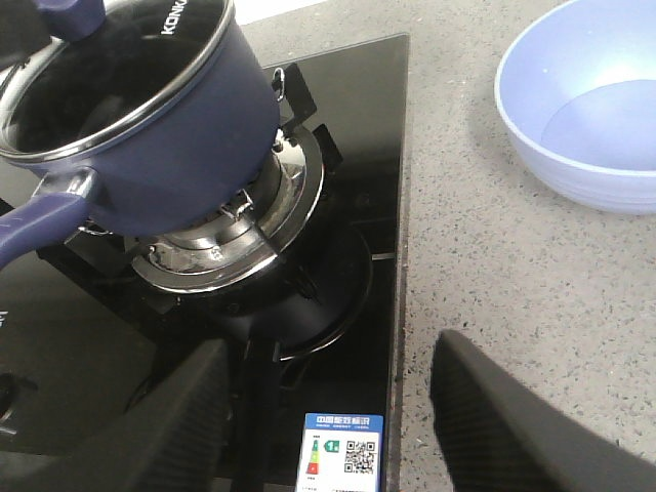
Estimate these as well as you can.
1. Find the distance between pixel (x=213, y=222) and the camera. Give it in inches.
14.1 inches
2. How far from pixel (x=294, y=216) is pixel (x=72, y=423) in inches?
8.1 inches
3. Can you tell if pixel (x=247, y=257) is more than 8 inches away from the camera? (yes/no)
Yes
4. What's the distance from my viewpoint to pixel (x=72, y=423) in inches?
13.5 inches
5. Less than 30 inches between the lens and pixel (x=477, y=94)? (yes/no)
Yes
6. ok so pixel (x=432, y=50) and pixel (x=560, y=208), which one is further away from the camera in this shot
Pixel (x=432, y=50)
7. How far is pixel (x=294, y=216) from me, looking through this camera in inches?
14.5 inches
